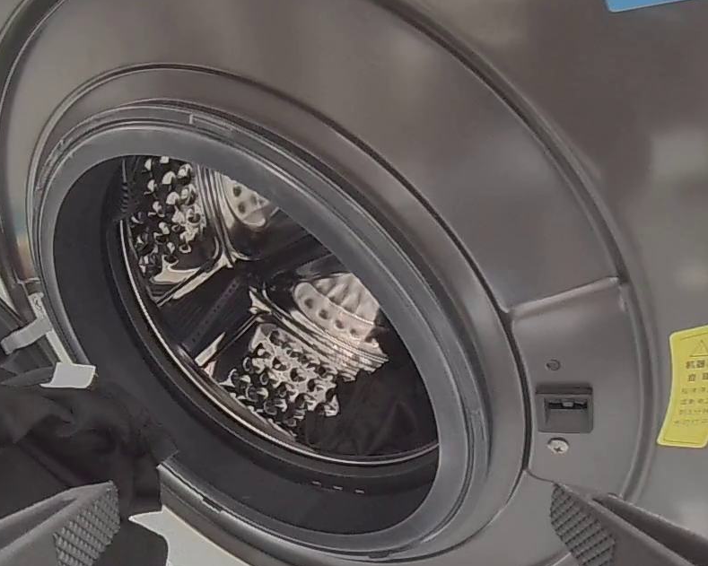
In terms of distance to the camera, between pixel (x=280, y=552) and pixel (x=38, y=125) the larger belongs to pixel (x=280, y=552).
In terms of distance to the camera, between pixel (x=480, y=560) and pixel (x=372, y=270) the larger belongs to pixel (x=480, y=560).
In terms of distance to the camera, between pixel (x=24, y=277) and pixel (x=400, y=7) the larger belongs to pixel (x=24, y=277).
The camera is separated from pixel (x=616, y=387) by 15.5 centimeters.
